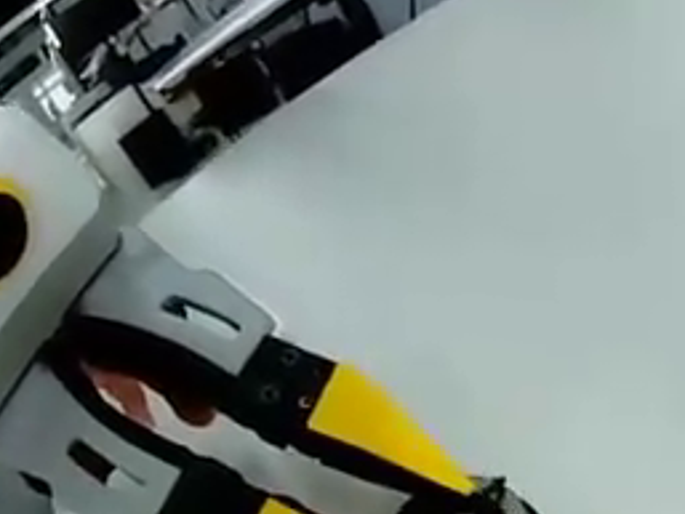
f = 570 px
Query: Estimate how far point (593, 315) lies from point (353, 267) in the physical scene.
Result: 13.2 centimetres
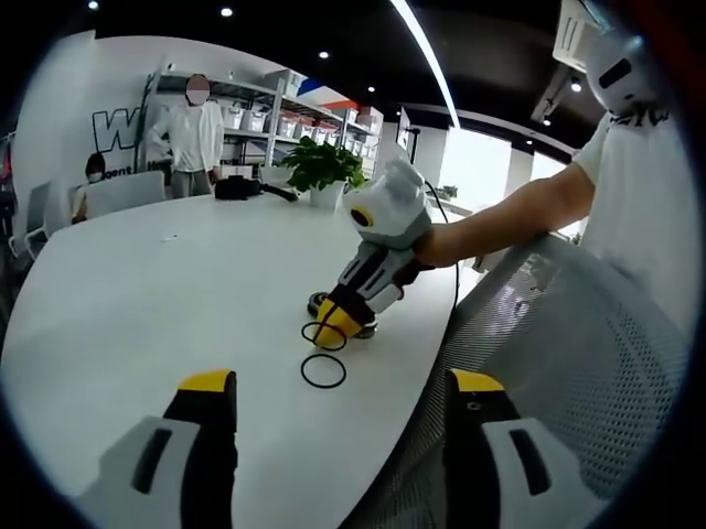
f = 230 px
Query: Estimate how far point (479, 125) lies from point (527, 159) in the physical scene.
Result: 143.1 centimetres
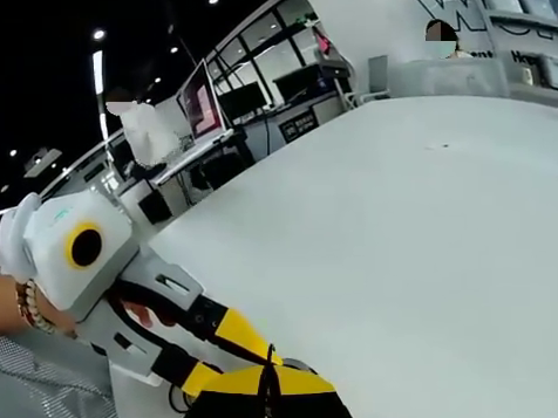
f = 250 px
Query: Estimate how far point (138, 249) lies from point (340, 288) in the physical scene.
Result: 16.4 centimetres
